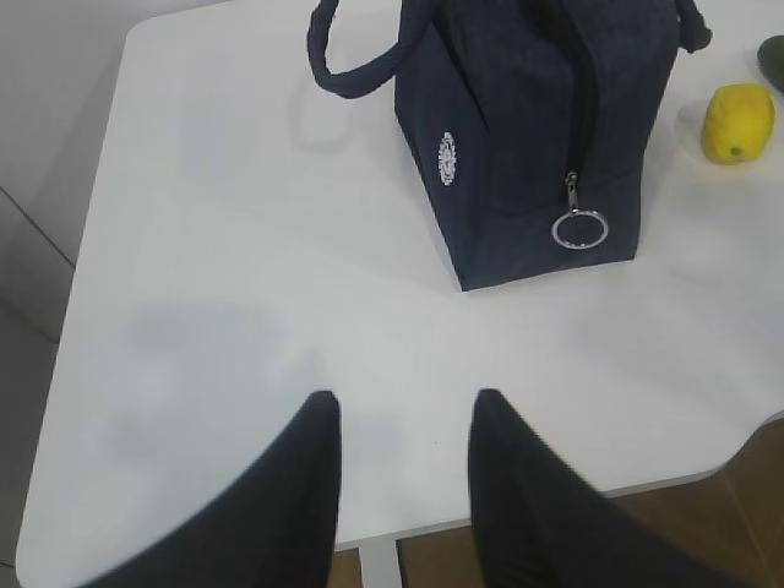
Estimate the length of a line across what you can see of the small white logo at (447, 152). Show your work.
True size: about 3.7 cm
Opposite edges: (447, 132), (447, 185)
Size in pixels = 185 - 132 = 53 px
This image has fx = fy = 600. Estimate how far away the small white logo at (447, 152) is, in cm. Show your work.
Distance = focal length * true size / size in pixels = 600 * 3.7 / 53 = 41.9 cm
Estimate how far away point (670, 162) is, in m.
0.473
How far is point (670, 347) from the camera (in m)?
0.383
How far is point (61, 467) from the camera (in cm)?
40.7
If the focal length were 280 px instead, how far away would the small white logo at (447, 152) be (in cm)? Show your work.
Distance = focal length * true size / size in pixels = 280 * 3.7 / 53 = 19.5 cm
